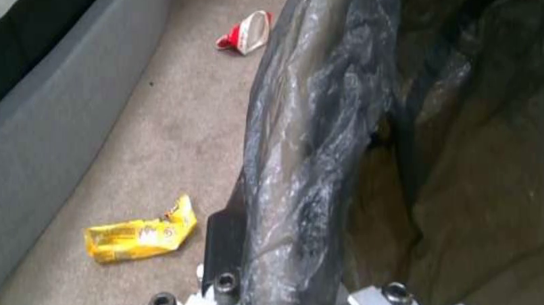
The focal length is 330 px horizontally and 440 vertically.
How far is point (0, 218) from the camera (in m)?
0.52
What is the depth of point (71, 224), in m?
0.63
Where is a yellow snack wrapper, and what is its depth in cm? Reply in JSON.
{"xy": [133, 239], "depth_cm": 56.2}
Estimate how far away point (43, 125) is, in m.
0.57
